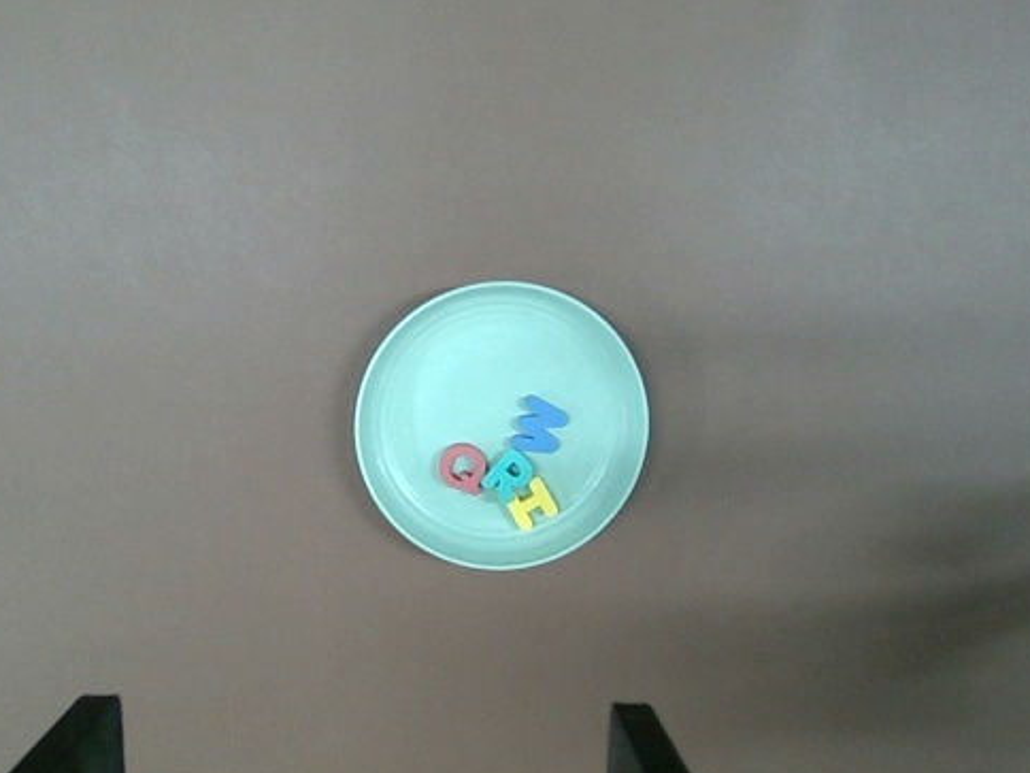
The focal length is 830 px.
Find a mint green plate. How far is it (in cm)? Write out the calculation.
Location: (482, 348)
Edges: (397, 529), (605, 321)
Apparent span = sqrt((605 - 397)**2 + (529 - 321)**2) = 294 px
True span ~ 20.1 cm
Depth = focal length * true span / apparent span = 830 * 20.1 / 294 = 56.7 cm
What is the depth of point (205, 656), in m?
0.62
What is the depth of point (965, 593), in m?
0.62
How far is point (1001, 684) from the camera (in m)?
0.64
